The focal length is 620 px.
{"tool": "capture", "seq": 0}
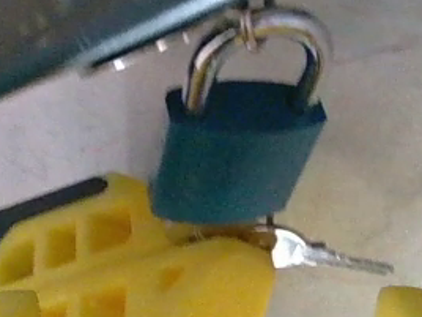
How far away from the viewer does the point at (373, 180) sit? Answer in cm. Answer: 13.5 cm
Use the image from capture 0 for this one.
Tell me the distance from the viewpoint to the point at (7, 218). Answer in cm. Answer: 14.9 cm
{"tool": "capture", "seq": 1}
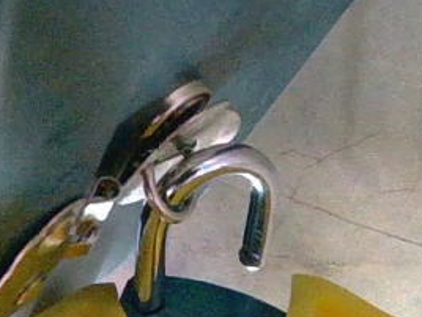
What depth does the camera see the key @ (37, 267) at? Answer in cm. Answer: 8.0 cm
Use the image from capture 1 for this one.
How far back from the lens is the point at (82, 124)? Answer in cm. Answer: 6.2 cm
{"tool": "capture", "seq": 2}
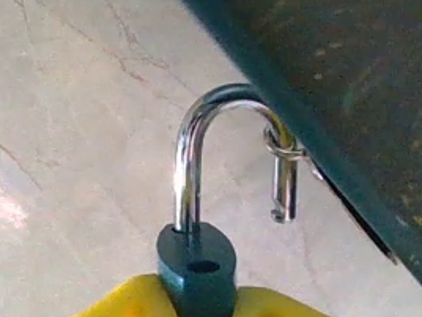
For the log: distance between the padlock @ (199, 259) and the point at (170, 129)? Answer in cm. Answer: 6.6 cm
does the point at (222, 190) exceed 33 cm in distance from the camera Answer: no
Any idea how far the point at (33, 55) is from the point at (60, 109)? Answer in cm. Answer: 1.4 cm
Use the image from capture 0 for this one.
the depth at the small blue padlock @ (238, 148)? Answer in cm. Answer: 9.5 cm
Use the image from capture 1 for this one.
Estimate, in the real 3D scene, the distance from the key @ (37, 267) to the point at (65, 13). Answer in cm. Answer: 4.3 cm
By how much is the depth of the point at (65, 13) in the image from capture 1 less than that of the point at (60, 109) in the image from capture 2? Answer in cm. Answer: 9.7 cm
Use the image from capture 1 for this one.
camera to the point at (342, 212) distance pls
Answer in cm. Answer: 12.5 cm
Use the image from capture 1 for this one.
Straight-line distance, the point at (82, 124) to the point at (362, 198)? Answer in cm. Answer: 7.2 cm
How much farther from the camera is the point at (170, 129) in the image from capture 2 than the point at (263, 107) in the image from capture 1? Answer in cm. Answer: 3.2 cm
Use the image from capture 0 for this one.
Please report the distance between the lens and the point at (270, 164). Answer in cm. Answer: 9.9 cm
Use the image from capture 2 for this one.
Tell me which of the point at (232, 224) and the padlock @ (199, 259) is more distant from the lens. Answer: the point at (232, 224)
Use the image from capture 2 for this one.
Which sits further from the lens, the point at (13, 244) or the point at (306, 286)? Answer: the point at (306, 286)
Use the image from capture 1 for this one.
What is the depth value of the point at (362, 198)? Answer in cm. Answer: 12.0 cm
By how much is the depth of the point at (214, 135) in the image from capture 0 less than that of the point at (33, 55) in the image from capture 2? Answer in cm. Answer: 4.2 cm
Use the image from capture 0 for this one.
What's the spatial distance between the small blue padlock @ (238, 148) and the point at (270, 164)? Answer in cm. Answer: 0.7 cm
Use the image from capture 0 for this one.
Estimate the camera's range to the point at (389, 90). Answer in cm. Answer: 12.2 cm
